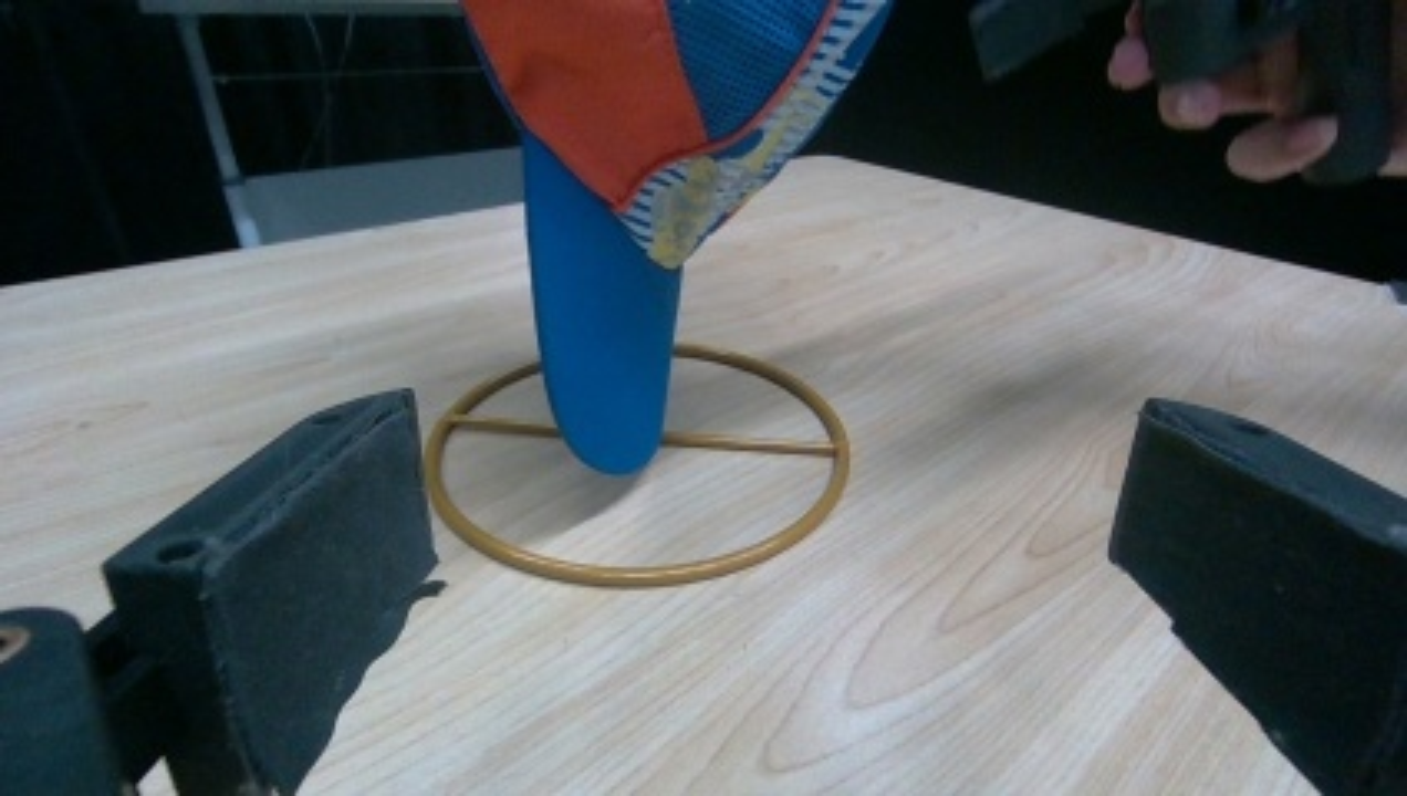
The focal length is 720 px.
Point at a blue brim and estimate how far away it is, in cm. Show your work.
Pixel: (602, 290)
Edge pixels: (537, 306), (679, 295)
Apparent span = sqrt((679 - 537)^2 + (306 - 295)^2) = 142 px
Actual span ≈ 4.5 cm
Depth = focal length * actual span / apparent span = 720 * 4.5 / 142 = 22.8 cm
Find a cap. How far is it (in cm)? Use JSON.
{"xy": [665, 94], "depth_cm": 16.8}
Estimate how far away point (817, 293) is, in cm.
42.6
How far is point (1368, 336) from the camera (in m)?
0.392
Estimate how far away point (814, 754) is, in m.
0.169
